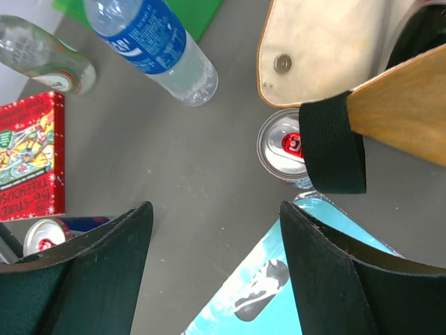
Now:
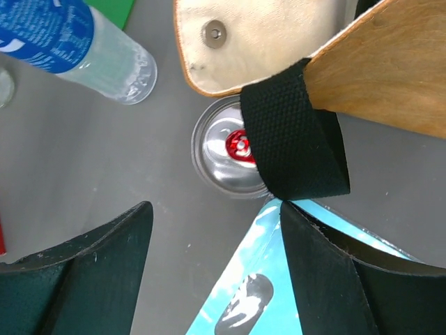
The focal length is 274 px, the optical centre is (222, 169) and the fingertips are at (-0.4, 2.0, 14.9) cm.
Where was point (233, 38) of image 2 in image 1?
[294, 68]
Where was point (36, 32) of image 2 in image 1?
[151, 44]
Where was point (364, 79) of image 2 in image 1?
[387, 111]
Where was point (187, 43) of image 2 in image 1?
[263, 67]
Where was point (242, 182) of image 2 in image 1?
[291, 170]
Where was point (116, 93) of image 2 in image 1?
[184, 95]
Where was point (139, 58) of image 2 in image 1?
[206, 70]
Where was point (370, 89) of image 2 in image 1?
[391, 119]
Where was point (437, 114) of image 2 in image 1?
[442, 146]
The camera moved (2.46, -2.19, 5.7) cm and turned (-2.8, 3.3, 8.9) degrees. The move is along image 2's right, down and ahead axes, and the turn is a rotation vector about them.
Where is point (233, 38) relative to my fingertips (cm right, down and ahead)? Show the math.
In image 1: (294, 68)
Lens distortion: small
Corrected for the turn = (294, 68) rotated by (2.8, -3.3, -8.9) degrees = (261, 45)
Parallax in x = 261 - 233 = 28 px
Pixels from centre = 261 - 222 = 39 px
Depth = (focal length × move right - pixels from centre × move ahead) / parallax = (274 × 2.46 - 39 × 5.7) / 28 = (674.04 - 222.3) / 28 = 451.74 / 28 = 16.1 cm
Right of the camera = (x - centre x) × depth / focal length = (233 - 222) × 16.1 / 274 = 0.6 cm
Down from the camera = (y - centre y) × depth / focal length = (38 - 169) × 16.1 / 274 = -7.7 cm
Offset = (right, down, depth) - fingertips = (0.6, -7.7, 16.1) - (-0.4, 2.0, 14.9) = (1.0, -9.7, 1.2) cm
If I closed now, would that point be between the fingertips? no
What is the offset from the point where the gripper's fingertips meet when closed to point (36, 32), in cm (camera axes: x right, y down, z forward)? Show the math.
In image 1: (151, 44)
Lens distortion: small
Corrected for the turn = (151, 44) rotated by (2.8, -3.3, -8.9) degrees = (112, 39)
Parallax in x = 112 - 36 = 76 px
Pixels from centre = 112 - 222 = -110 px
Depth = (focal length × move right - pixels from centre × move ahead) / parallax = (274 × 2.46 - (-110) × 5.7) / 76 = (674.04 - (-627)) / 76 = 1301.04 / 76 = 17.1 cm
Right of the camera ≈ -11.8 cm
Down from the camera ≈ -8.7 cm
Offset = (right, down, depth) - fingertips = (-11.8, -8.7, 17.1) - (-0.4, 2.0, 14.9) = (-11.4, -10.7, 2.2) cm
If I closed now, would that point be between the fingertips? no
